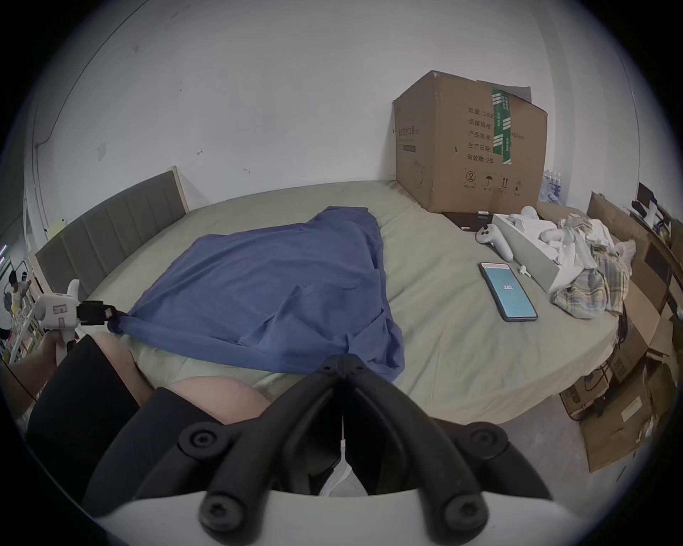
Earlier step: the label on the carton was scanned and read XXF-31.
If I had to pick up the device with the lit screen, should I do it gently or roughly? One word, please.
Gently
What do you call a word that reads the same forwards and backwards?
It is called a palindrome.
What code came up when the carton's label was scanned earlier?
XXF-31
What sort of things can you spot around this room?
Bed, blue cloth, phone, cardboard boxes, game controller
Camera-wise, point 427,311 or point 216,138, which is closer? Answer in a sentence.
Point 427,311 is closer to the camera.
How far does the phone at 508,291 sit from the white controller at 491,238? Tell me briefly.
Estimated: 18.9 cm.
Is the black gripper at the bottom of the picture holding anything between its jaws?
No, nothing visible
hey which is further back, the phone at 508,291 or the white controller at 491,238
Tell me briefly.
The white controller.
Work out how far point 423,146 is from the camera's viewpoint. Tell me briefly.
About 61.5 cm from the camera.
